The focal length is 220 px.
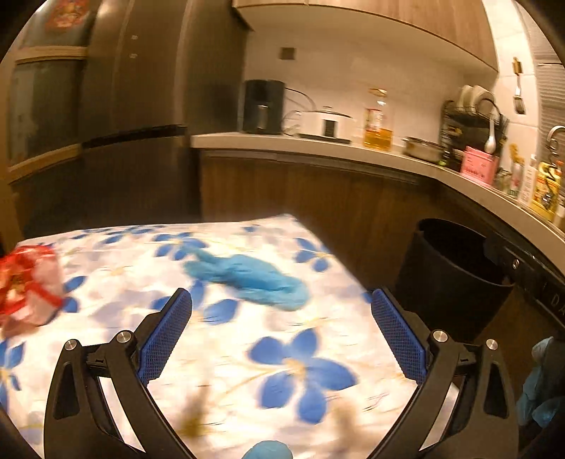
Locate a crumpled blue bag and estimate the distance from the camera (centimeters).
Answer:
(247,277), 24.2 centimeters

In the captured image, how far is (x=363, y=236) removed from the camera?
0.864 m

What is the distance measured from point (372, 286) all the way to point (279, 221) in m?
0.734

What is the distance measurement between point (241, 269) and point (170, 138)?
0.666m

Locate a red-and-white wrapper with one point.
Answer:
(29,282)

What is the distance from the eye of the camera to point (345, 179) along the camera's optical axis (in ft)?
2.550

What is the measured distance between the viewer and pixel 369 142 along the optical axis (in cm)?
100.6

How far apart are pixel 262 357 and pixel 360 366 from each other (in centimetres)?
9.7

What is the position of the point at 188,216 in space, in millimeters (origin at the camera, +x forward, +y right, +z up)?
(850, -385, 60)

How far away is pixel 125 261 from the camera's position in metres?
0.268

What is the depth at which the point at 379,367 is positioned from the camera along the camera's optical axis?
17.2 cm

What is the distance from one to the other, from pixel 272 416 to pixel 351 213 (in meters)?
0.790

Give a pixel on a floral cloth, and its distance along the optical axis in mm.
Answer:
[218, 357], 168 mm

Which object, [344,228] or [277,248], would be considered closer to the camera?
[277,248]

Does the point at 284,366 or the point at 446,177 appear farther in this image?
the point at 446,177

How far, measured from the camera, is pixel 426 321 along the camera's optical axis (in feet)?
0.839

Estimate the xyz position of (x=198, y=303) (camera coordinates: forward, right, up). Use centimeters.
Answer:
(22.3, -9.3, -8.2)

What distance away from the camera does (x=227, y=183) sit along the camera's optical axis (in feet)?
2.800

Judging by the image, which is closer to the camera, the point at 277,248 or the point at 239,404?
the point at 239,404

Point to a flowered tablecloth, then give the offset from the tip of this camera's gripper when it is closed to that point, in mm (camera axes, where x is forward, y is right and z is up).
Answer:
[318, 371], offset (39, 35, -95)

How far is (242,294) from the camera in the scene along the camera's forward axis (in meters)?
0.239
